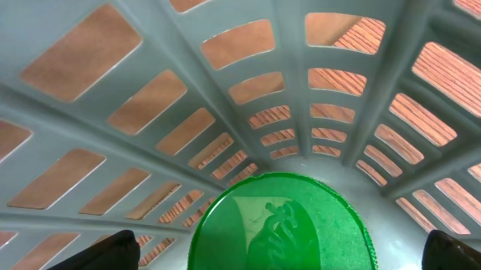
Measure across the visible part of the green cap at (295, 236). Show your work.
Real size ≈ 6.4 cm
Edges: (194, 236), (369, 236)
Size in the image = 369 − 194 = 175 px
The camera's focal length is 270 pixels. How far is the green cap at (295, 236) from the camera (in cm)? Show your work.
Depth = focal length × real size ÷ size in the image = 270 × 6.4 ÷ 175 = 9.9 cm
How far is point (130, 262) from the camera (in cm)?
9.2
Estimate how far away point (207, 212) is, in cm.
10.7
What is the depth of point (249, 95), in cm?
10.7
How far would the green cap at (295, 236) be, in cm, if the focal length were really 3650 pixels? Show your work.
Depth = focal length × real size ÷ size in the image = 3650 × 6.4 ÷ 175 = 133.5 cm
